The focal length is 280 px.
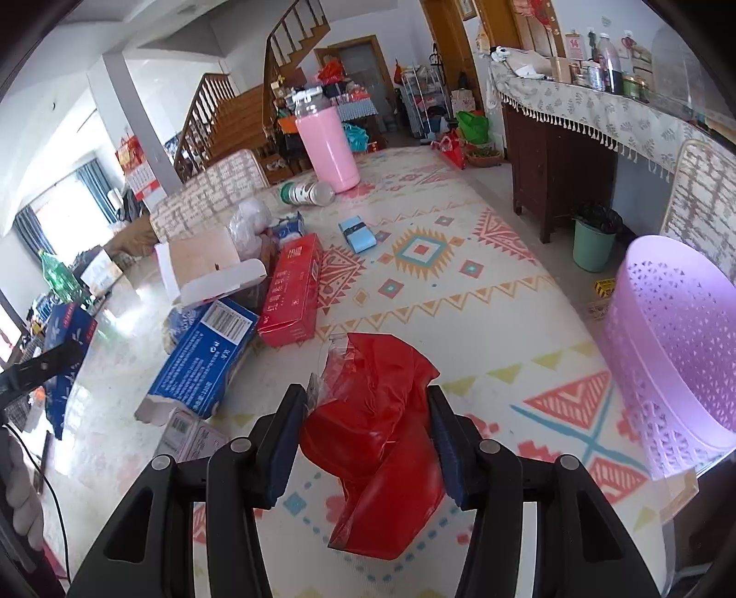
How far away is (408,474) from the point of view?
8.8 cm

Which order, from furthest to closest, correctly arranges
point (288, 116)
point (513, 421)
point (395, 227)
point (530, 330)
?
point (288, 116), point (395, 227), point (530, 330), point (513, 421)

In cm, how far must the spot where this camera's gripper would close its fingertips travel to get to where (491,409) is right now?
7.6

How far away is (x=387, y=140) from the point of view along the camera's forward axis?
3490mm

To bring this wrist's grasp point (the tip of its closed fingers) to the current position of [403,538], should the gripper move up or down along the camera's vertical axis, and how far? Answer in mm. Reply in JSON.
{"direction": "down", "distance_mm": 43}

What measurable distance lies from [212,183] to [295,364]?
2.409ft

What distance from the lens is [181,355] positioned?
7.21 inches

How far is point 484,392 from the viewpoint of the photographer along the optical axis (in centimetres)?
15.3

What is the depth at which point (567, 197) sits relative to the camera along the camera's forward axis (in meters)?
1.079

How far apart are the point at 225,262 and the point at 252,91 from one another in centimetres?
471.5

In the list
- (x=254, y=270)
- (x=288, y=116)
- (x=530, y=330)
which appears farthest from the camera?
(x=288, y=116)

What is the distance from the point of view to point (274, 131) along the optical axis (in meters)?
2.205

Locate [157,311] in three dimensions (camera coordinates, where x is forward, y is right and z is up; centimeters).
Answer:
(37.7, -34.0, 1.0)

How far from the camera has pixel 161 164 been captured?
80.88 inches

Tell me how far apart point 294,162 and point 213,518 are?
10.146ft

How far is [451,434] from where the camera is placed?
84 mm

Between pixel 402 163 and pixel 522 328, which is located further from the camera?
pixel 402 163

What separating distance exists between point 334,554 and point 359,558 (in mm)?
14

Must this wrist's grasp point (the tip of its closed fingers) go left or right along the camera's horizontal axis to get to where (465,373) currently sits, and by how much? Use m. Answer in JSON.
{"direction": "right", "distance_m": 0.063}

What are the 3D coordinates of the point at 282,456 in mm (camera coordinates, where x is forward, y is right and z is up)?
(82, -26, -46)

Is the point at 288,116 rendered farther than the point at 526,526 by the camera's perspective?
Yes

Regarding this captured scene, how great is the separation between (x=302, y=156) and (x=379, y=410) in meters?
2.944

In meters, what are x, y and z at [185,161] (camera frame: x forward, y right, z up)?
(2.667, -2.262, 1.983)

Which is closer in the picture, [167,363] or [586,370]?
[586,370]

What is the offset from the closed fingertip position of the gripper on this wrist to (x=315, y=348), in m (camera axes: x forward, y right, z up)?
(0.089, -0.038, 0.012)

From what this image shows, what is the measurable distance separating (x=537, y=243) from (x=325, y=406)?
162.2 centimetres

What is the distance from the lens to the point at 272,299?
238 millimetres
